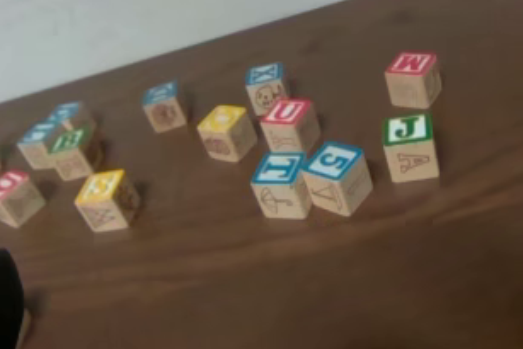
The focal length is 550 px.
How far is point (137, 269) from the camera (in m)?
0.353
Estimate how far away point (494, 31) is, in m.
0.470
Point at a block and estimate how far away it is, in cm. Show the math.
Position in the image: (336, 171)
Edges: (325, 143), (350, 213)
Apparent size = √((350 − 325)² + (213 − 143)²) = 74 px
Physical size ≈ 4.6 cm
Distance from the camera = focal length × physical size / apparent size = 550 × 4.6 / 74 = 34.2 cm
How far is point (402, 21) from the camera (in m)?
0.533
